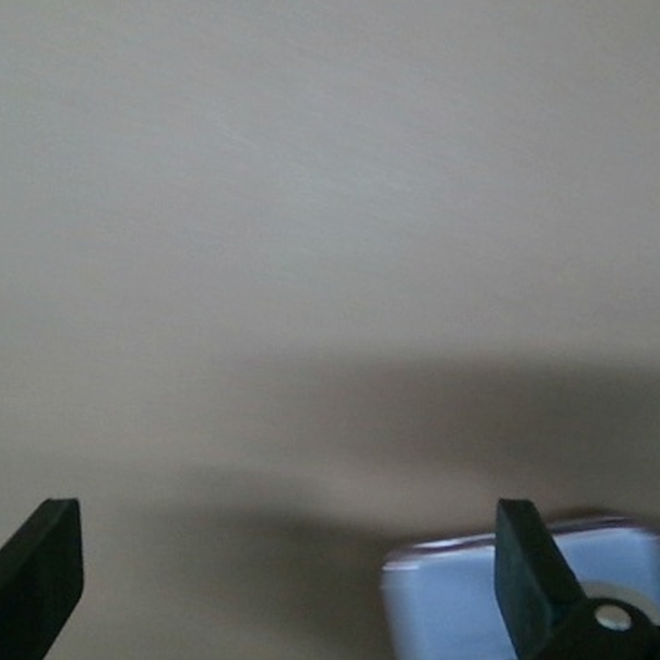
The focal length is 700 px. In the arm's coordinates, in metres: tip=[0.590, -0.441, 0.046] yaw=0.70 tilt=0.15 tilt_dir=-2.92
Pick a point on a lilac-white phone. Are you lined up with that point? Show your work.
Lilac-white phone: pixel (452, 612)
Spot straight below the gripper: (323, 446)
Error right in the picture ≈ 0.039 m
Error up in the picture ≈ -0.046 m
Picture right, in the arm's axes = (cos(yaw), sin(yaw)) = (cos(0.70), sin(0.70)) = (0.765, 0.644)
Picture up, in the arm's axes = (-sin(yaw), cos(yaw)) = (-0.644, 0.765)
Move = error right × picture right + error up × picture up = 0.039 × (0.765, 0.644) + (-0.046) × (-0.644, 0.765) = (0.059, -0.010) m
Goal = tip + move = (0.590, -0.441) + (0.059, -0.010) = (0.649, -0.451) m
Length of the move = √(0.059² + (-0.010)²) = 0.060 m
Lined up (within 0.02 m)? 0.060 ≥ 0.02, so no
